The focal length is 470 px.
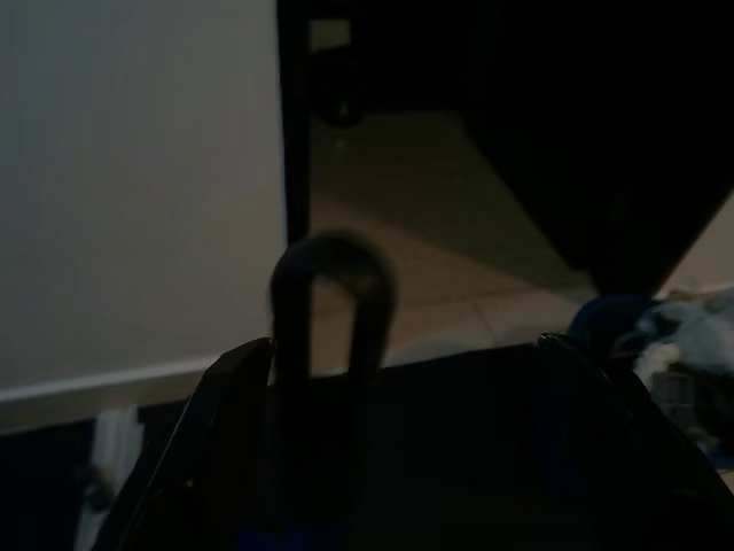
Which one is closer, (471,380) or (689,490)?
(689,490)

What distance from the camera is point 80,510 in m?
0.697

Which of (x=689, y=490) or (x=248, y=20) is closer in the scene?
(x=689, y=490)

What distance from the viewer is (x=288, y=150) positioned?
0.586 metres

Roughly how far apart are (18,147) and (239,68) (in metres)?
0.255

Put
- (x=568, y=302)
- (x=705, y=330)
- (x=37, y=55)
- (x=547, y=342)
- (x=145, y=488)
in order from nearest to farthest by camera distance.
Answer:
(x=145, y=488) < (x=547, y=342) < (x=37, y=55) < (x=705, y=330) < (x=568, y=302)

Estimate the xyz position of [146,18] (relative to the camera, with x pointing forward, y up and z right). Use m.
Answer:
(0.456, 0.245, -0.218)

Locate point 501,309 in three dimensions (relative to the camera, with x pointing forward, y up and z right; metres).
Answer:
(1.084, -0.096, 0.311)

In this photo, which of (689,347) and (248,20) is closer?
(248,20)

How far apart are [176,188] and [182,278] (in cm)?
15.1

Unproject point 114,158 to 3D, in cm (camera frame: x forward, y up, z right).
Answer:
(53.8, 12.6, -29.4)

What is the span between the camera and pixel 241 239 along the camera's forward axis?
658mm

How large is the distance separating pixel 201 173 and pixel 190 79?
0.379ft

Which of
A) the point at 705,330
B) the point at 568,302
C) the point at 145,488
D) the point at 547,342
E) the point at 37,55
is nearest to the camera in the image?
the point at 145,488

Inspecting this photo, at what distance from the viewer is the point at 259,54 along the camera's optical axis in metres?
0.505

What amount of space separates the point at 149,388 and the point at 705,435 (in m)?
0.893

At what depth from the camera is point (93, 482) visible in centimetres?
71.7

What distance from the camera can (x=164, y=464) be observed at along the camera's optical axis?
0.214ft

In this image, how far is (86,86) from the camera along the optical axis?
1.585 feet

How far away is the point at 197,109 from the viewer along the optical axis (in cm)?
52.6

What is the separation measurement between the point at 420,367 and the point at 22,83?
75.7 centimetres

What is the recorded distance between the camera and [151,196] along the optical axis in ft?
1.903

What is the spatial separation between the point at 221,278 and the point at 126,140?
0.780 ft
